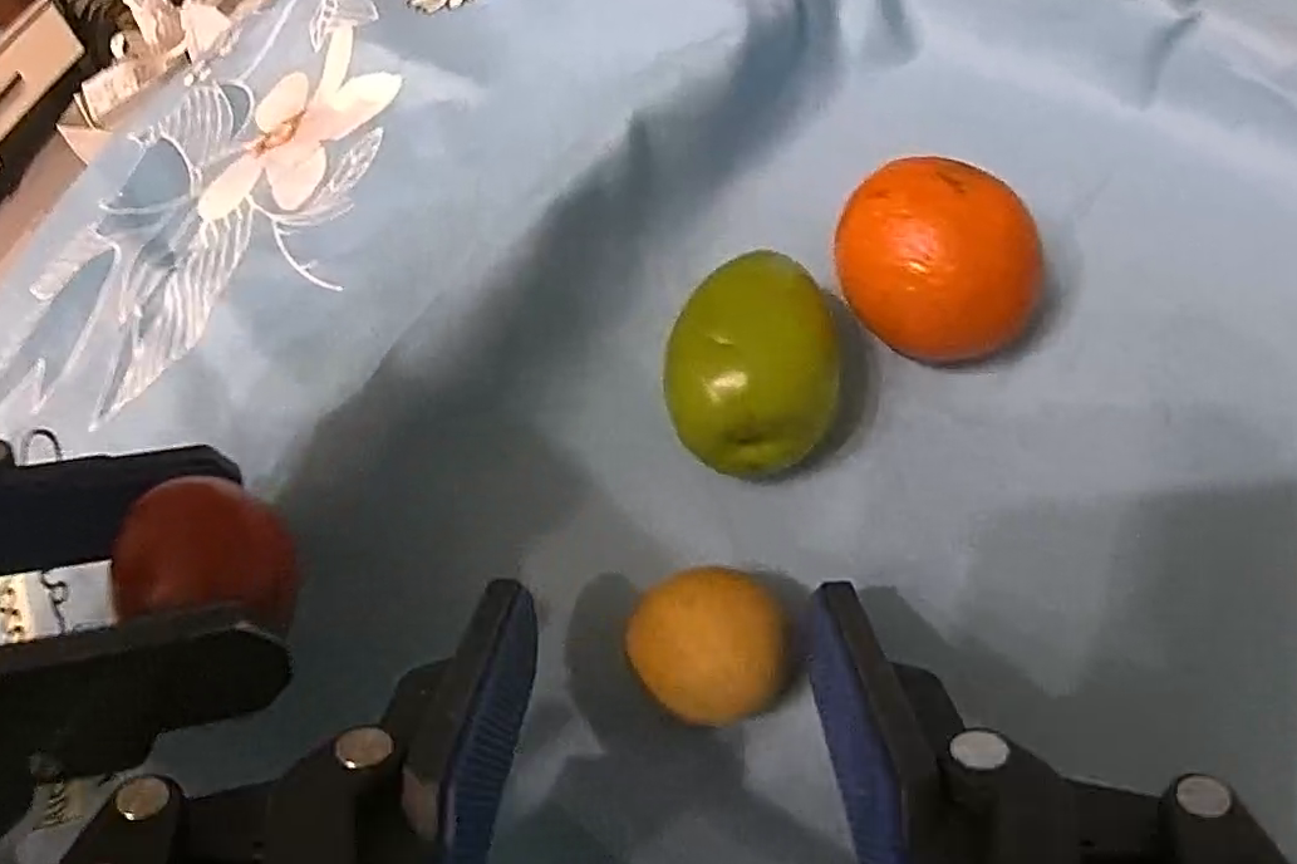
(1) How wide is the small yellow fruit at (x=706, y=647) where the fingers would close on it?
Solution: About 26 millimetres, judging by the image.
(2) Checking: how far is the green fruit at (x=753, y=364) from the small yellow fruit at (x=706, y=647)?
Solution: I get 47 millimetres.
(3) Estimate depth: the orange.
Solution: Depth: 132 millimetres.
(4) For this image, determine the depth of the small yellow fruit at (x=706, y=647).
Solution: Maybe 115 millimetres.
